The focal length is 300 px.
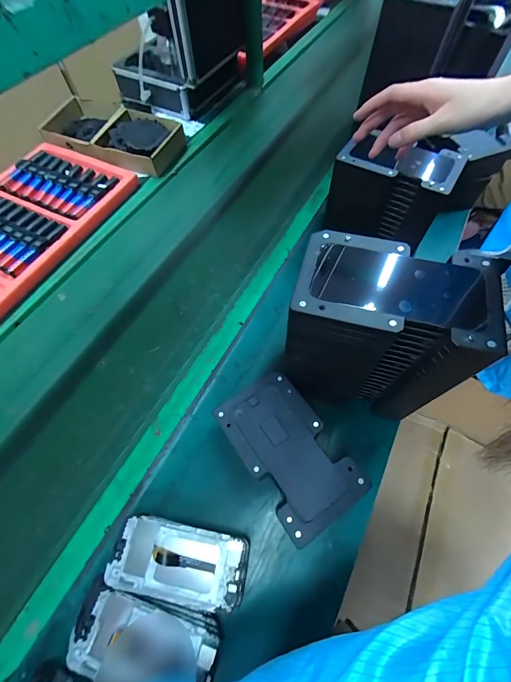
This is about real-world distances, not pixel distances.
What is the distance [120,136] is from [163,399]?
658 mm

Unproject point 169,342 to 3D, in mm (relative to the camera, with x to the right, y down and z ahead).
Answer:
(-160, 4, 550)

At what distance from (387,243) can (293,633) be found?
470 millimetres

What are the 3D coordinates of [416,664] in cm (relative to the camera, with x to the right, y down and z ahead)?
(9.0, 18.2, 16.1)

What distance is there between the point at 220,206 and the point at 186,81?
1.198ft

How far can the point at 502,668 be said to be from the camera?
130 mm

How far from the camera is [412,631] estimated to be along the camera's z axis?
0.180 meters

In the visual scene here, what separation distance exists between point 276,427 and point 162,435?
190 millimetres

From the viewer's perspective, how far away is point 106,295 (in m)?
0.608

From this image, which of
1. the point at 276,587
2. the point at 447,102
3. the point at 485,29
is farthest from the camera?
the point at 485,29

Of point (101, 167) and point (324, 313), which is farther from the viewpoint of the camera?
point (101, 167)

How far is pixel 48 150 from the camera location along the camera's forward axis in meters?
0.744

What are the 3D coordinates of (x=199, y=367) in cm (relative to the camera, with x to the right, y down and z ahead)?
(-9.7, 4.8, 51.7)

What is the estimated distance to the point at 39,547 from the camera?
1.308ft

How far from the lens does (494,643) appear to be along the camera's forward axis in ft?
0.456

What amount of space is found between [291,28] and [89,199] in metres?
1.074

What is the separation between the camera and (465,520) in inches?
19.79

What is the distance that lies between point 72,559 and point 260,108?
3.864 ft

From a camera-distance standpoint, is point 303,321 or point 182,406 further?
point 182,406

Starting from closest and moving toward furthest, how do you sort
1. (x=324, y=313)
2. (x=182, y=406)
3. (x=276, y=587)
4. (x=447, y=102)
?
(x=324, y=313) → (x=447, y=102) → (x=276, y=587) → (x=182, y=406)

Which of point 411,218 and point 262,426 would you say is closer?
point 262,426

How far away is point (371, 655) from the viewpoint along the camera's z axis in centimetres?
17.8

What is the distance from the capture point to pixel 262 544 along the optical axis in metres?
0.397
